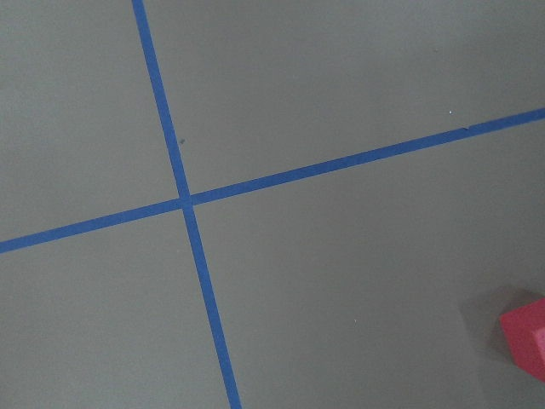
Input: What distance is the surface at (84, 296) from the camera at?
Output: That's 36.5 cm.
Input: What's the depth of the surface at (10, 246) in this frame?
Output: Its depth is about 36.5 cm.
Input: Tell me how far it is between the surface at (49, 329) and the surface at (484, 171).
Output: It comes to 42.9 cm.
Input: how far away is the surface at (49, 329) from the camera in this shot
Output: 36.4 cm from the camera.
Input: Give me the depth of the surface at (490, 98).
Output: The surface at (490, 98) sits about 36.9 cm away.
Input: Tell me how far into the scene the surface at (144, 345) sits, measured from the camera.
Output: 36.4 cm or so.
